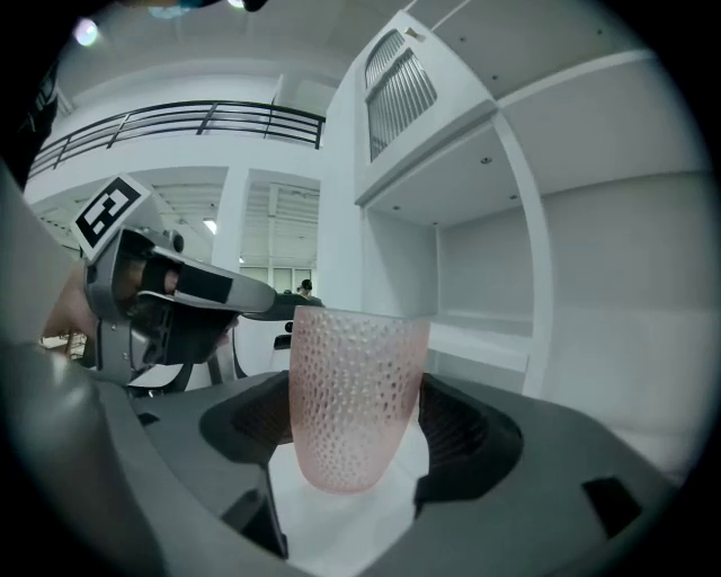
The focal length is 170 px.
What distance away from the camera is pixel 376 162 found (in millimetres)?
266

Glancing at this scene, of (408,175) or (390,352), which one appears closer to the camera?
(390,352)

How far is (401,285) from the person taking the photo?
362mm

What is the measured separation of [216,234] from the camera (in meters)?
1.20

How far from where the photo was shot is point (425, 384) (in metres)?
0.07

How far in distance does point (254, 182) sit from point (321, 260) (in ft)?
4.13

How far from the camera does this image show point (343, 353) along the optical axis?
6.7 cm

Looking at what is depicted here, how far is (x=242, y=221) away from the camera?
136.6 cm

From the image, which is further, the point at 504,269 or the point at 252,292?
the point at 504,269

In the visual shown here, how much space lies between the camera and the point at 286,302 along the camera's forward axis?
0.79 meters

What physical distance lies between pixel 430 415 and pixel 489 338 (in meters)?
0.16

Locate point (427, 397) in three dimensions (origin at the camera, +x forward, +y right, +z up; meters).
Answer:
(0.072, 0.034, -0.052)

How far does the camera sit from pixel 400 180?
0.783 ft

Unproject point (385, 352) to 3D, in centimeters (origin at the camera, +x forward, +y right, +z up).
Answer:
(6.6, 1.1, -2.5)

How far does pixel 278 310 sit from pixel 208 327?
2.251 ft

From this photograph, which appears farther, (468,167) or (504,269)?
(504,269)

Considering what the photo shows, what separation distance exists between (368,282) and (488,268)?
0.27 meters
